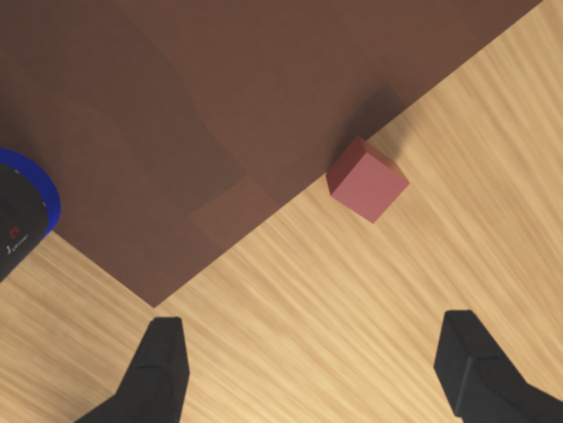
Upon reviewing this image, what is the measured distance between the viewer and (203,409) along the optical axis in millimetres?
320

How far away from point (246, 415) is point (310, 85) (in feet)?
0.819

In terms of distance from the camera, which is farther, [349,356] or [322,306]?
[349,356]

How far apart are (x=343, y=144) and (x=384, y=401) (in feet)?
0.672

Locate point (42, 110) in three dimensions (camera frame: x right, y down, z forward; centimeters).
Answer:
(-12.2, -5.2, 21.7)

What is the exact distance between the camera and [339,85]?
0.211 m

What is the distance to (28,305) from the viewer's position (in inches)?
10.81

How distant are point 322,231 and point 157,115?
0.112 metres

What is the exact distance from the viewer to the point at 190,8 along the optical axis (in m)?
0.195

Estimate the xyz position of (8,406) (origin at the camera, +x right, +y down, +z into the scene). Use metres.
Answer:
(-0.206, 0.147, 0.318)

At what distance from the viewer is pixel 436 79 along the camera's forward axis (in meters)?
0.210

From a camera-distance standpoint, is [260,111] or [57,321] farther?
[57,321]

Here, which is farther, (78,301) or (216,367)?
(216,367)

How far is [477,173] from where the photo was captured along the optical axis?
233 millimetres

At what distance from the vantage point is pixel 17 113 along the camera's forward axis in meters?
0.217

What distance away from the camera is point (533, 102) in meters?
0.215

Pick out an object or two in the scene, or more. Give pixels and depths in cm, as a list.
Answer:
- block (365, 180): 20.5 cm

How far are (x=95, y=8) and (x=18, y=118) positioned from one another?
7.1cm
